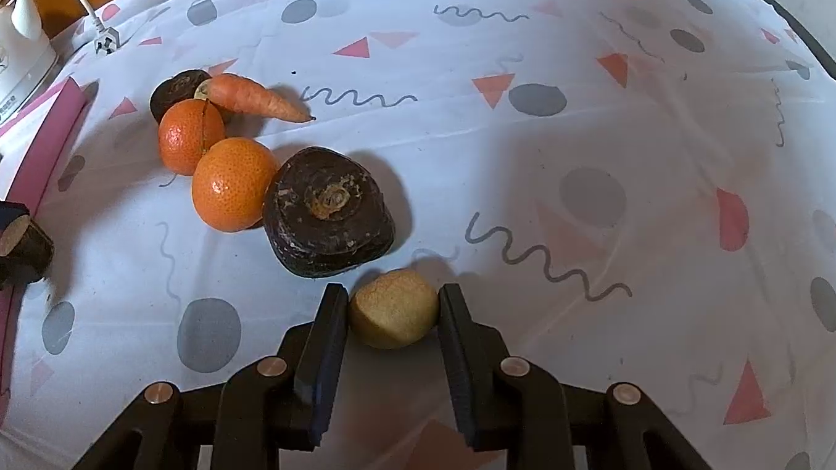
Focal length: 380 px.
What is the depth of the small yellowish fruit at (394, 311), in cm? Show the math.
Real size ≈ 2.5 cm
Opposite edges: (394, 270), (394, 349)
Apparent size = 349 - 270 = 79 px
Depth = focal length * real size / apparent size = 380 * 2.5 / 79 = 12.0 cm
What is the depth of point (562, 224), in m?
0.140
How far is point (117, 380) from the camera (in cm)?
11.7
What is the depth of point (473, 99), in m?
0.191
